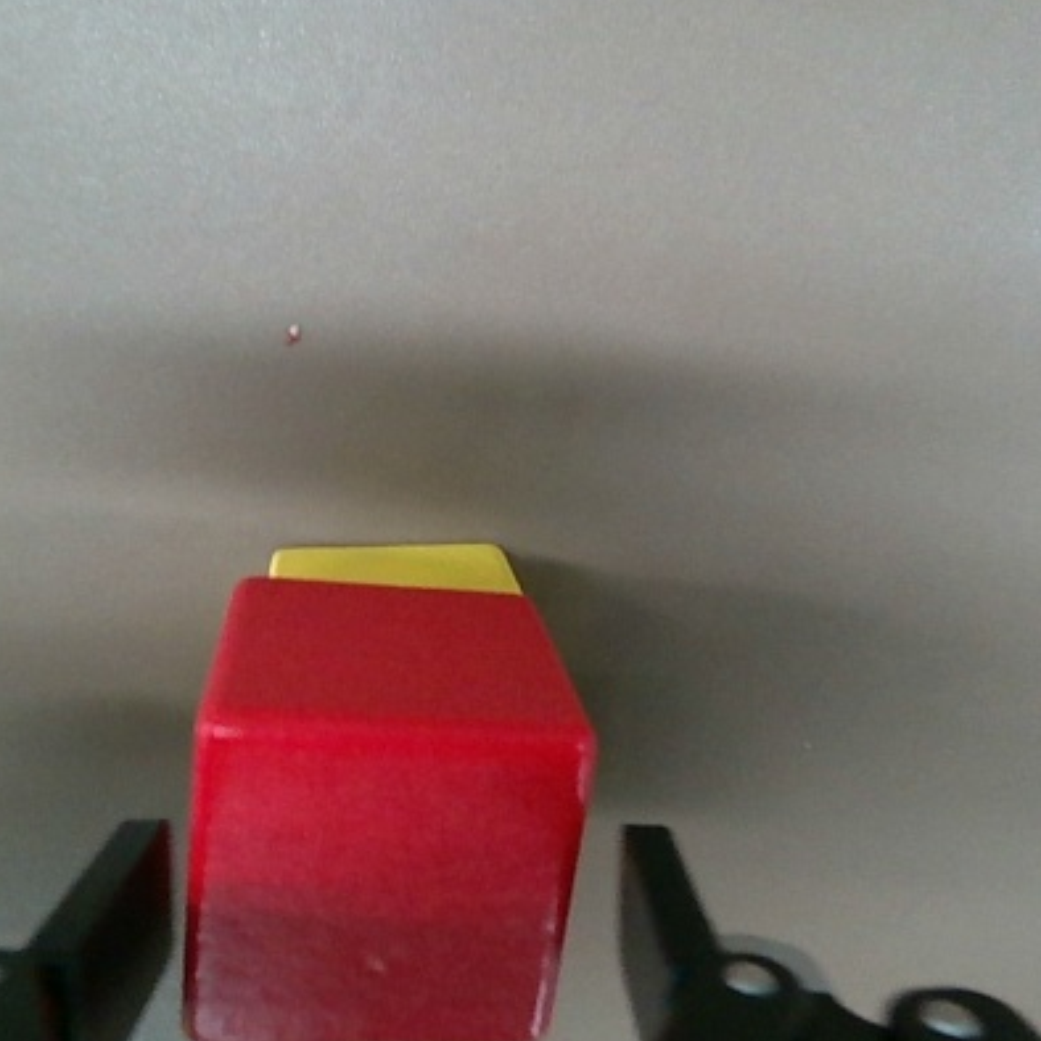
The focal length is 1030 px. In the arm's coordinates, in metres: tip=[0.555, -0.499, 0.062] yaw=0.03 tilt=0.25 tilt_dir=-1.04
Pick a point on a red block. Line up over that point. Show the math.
Red block: at (387, 815)
Spot straight below the gripper: (395, 868)
Gap right in the picture ≈ -0.002 m
Gap up in the picture ≈ 0.025 m
Picture right, in the arm's axes = (cos(yaw), sin(yaw)) = (cos(0.03), sin(0.03)) = (1.000, 0.030)
Picture up, in the arm's axes = (-sin(yaw), cos(yaw)) = (-0.030, 1.000)
Move = gap right · picture right + gap up · picture up = -0.002 · (1.000, 0.030) + 0.025 · (-0.030, 1.000) = (-0.003, 0.025) m
Target = tip + move = (0.555, -0.499) + (-0.003, 0.025) = (0.552, -0.474) m
Distance to move = √((-0.003)² + 0.025²) = 0.025 m
Lined up already (within 0.02 m)? 0.025 ≥ 0.02, so no
